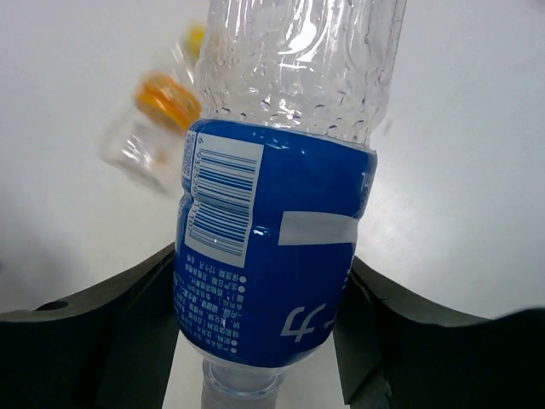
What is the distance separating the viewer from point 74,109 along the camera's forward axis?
1.197 ft

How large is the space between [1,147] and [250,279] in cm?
42.5

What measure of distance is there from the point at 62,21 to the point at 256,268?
0.441m

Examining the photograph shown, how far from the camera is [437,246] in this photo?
296 mm

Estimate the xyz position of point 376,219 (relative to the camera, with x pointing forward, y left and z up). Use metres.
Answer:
(0.307, -0.096, -0.009)

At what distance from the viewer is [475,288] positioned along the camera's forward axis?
28.8cm

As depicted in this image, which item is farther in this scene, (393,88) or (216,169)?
(393,88)

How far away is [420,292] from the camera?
0.295 m

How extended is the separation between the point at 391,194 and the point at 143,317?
26.2 centimetres

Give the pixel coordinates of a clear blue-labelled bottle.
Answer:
(294, 111)

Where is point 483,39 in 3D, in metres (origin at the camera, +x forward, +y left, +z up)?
(0.309, -0.197, 0.159)

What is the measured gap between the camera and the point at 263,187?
8.2cm

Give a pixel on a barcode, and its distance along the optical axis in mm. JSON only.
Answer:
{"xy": [226, 192], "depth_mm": 86}

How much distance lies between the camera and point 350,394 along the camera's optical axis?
104 mm

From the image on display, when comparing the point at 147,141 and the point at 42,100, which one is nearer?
the point at 147,141

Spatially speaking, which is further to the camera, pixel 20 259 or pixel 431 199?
pixel 20 259

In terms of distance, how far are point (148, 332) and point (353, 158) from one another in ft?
0.251

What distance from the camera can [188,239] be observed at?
3.73 inches

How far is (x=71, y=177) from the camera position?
35.7cm
